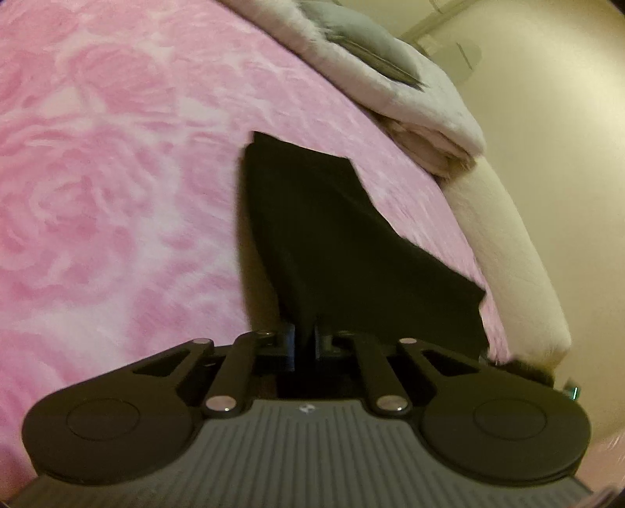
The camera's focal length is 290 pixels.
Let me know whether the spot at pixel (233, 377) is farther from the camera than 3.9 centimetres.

yes

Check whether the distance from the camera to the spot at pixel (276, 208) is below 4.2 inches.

no

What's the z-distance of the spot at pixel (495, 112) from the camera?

The spot at pixel (495, 112) sits about 118.9 centimetres away.

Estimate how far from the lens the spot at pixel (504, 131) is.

113.8 centimetres, roughly.

